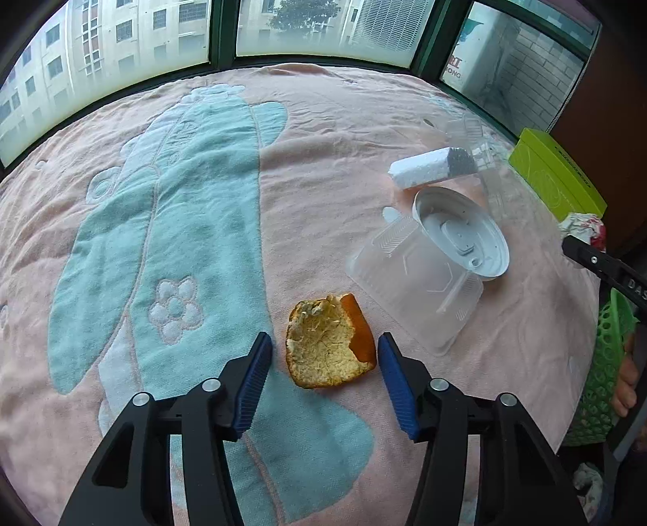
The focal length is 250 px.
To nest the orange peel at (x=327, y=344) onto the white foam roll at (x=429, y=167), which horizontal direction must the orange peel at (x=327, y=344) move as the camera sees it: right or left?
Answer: right
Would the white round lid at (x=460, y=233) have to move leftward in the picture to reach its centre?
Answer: yes
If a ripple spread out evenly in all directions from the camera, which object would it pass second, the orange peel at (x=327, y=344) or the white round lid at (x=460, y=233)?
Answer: the white round lid
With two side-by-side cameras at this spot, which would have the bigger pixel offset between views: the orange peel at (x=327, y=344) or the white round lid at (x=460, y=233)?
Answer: the orange peel
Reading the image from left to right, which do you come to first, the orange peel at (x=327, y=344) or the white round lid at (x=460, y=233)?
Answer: the orange peel
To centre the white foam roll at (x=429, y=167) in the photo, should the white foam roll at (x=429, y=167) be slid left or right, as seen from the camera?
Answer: left
